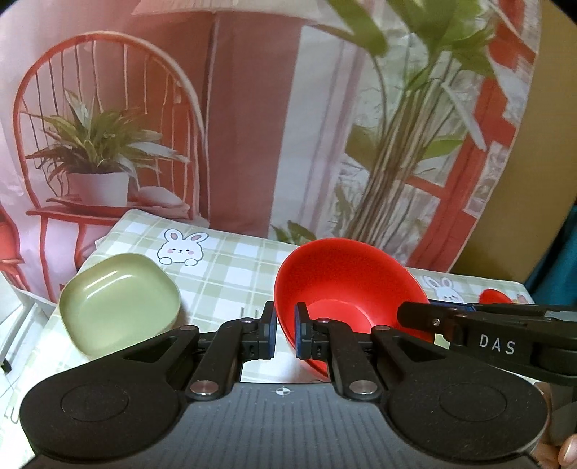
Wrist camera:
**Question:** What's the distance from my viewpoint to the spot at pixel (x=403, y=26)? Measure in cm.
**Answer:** 23.2 cm

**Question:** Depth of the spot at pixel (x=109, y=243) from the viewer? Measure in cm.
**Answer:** 34.7 cm

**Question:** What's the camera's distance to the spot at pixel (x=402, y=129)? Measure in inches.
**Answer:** 13.0 in

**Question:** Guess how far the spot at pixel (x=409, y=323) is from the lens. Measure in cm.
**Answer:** 17.1 cm

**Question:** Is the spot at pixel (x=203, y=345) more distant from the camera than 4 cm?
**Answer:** yes

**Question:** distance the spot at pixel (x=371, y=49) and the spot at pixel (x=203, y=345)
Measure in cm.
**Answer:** 34.8 cm

